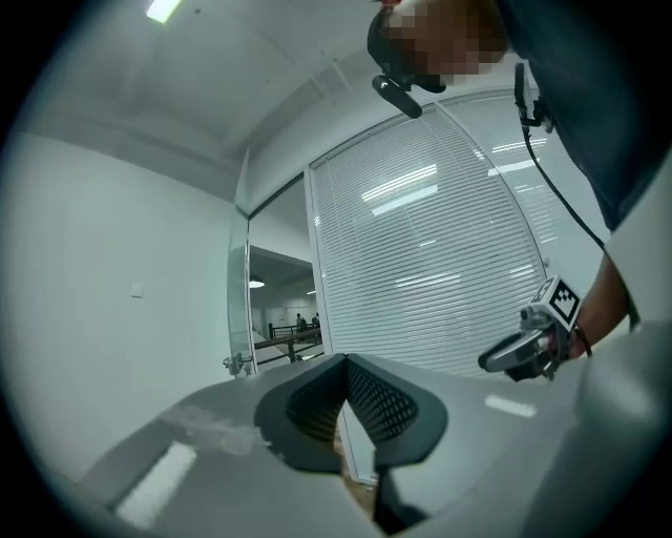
<question>So how far is the point at (x=286, y=136) from the point at (x=211, y=294), in millimetres? Answer in JSON.</question>
<answer>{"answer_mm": 1843}</answer>
<question>What's the distance from my viewpoint to the point at (x=195, y=305), in millimetres? Answer in JSON.</question>
<answer>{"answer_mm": 1005}</answer>
<question>Can you tell how far the point at (x=463, y=255) is from the camera, in millimetres? Answer in JSON.</question>
<answer>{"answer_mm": 597}</answer>
<question>Determine the distance from the point at (x=243, y=366) to the point at (x=463, y=255). [millimetres] Answer in JSON.</question>
<answer>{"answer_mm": 1095}</answer>
